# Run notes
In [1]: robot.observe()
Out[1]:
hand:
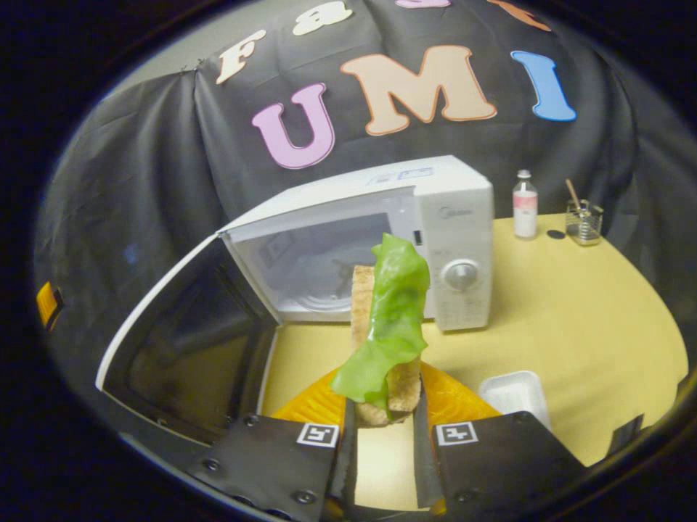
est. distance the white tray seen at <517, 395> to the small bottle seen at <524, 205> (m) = 0.463
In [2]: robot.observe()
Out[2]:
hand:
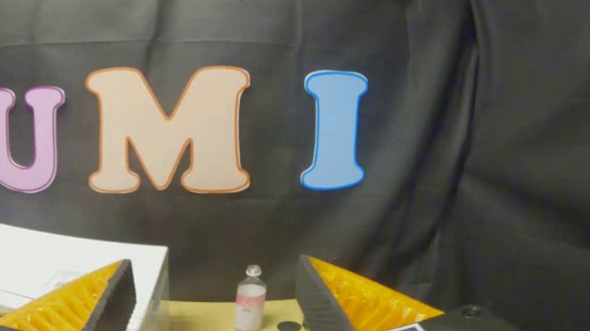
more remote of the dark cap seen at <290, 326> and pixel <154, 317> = dark cap seen at <290, 326>
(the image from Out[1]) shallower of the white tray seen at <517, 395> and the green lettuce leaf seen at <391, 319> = green lettuce leaf
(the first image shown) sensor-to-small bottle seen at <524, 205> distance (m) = 0.415
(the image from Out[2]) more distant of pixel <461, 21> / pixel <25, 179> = pixel <461, 21>
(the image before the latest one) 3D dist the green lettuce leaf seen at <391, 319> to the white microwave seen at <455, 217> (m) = 0.172
